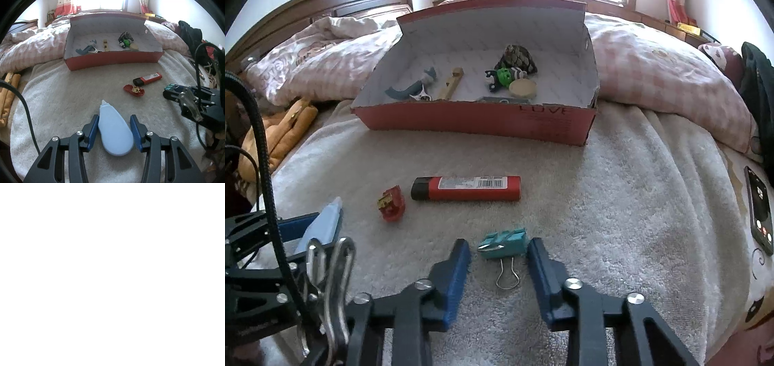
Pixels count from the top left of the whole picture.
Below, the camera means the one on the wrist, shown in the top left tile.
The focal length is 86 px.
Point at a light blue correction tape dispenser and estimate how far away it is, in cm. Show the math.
Position in the image: (114, 134)
Endpoints: (99, 131), (127, 124)
Span in the image = √((127 − 99)² + (131 − 124)²) = 29 px
Actual span ≈ 3.6 cm
Depth = focal length × actual span ÷ span in the image = 86 × 3.6 ÷ 29 = 10.7 cm
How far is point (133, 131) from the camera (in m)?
0.10
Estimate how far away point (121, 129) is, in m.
0.10
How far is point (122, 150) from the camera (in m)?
0.08
